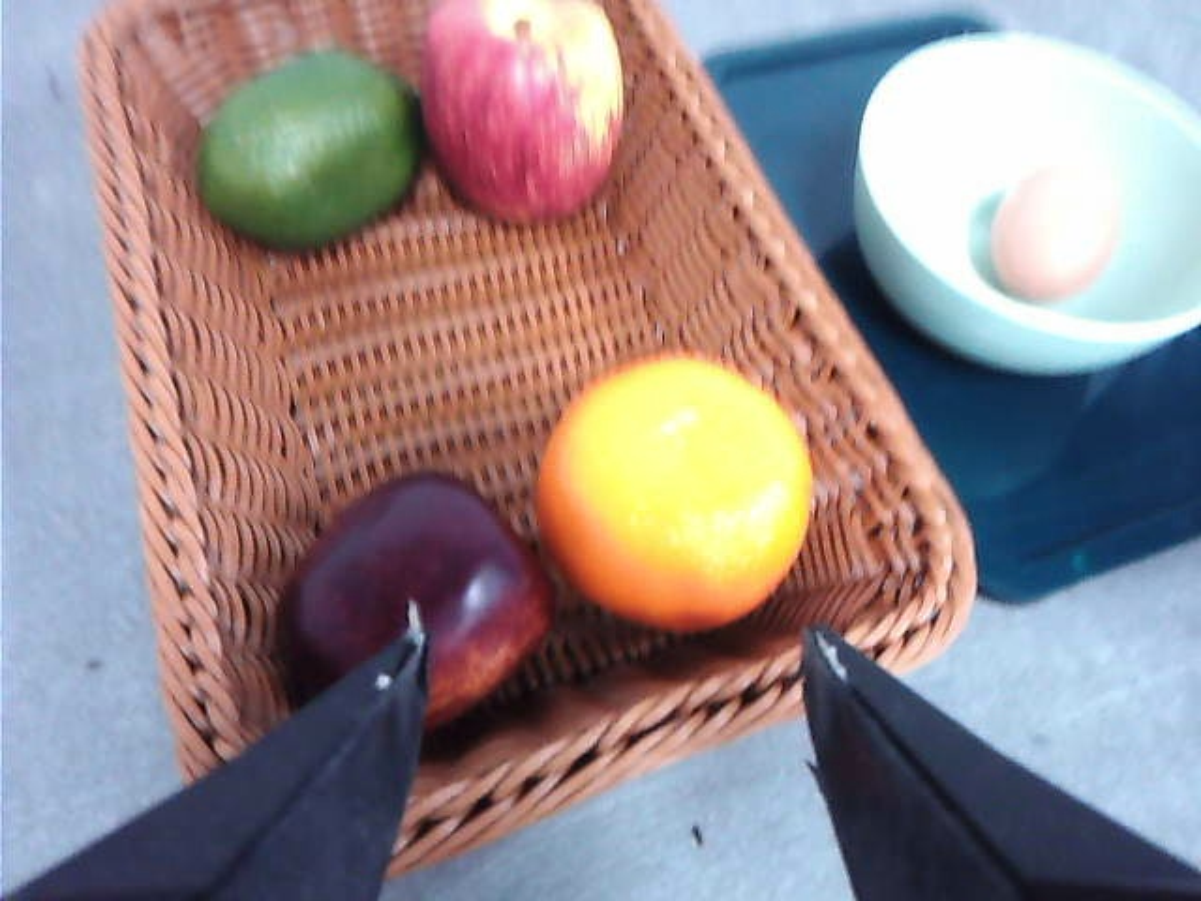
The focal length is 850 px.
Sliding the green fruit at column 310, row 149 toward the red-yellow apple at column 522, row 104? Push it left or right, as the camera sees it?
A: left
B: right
B
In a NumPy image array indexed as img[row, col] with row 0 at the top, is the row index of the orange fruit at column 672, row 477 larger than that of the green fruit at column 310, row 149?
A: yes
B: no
A
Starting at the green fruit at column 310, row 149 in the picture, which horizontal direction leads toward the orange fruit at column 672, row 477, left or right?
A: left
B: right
B
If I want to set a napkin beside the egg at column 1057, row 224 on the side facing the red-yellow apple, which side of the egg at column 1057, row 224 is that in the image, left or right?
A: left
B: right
A
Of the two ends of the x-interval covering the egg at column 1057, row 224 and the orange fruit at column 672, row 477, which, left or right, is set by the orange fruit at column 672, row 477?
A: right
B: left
B
